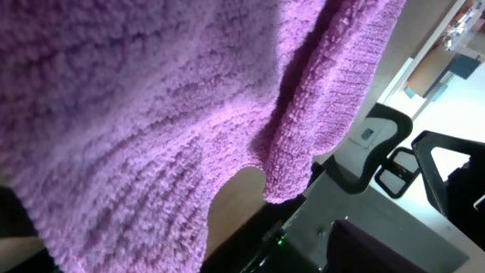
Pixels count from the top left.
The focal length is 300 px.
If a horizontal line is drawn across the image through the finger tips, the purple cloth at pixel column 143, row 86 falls above it.
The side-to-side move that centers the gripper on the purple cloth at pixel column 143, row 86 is 15mm left.
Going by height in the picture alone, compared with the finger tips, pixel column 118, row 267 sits lower.
